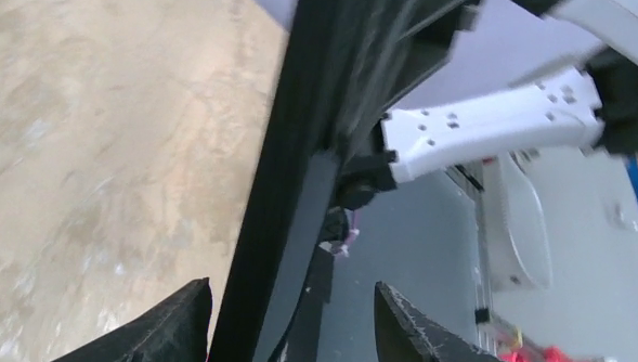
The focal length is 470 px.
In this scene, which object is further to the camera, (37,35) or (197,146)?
(197,146)

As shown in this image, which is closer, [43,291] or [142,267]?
[43,291]

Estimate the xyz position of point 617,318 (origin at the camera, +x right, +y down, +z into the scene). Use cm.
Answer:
(142.2, 65.1, 216.0)

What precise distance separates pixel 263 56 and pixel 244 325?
0.566 metres

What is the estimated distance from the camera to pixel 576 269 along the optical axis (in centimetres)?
239.1

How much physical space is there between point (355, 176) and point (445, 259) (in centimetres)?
43.1

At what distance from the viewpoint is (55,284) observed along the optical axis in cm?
33.8

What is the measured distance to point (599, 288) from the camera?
2.277m

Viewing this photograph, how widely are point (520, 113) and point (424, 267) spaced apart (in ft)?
1.287

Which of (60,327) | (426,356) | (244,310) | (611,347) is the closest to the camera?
(426,356)

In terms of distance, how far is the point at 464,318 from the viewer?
80.6cm

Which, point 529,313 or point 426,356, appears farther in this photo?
point 529,313

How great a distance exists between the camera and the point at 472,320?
2.717 feet

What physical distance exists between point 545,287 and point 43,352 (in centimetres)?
118.8

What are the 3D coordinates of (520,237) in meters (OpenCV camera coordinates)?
(0.513, 0.145, 1.178)

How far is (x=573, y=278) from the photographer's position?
7.789ft

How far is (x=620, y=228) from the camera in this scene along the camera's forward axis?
2.417 metres

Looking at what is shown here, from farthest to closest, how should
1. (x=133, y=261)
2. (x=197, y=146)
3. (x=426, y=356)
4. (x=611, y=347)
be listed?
(x=611, y=347), (x=197, y=146), (x=133, y=261), (x=426, y=356)

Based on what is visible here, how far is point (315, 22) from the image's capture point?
0.315ft

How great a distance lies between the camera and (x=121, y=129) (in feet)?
1.416

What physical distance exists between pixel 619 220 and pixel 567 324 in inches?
25.28

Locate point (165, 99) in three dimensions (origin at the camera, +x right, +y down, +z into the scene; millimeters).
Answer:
(-159, -84, 485)

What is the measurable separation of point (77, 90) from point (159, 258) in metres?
0.164
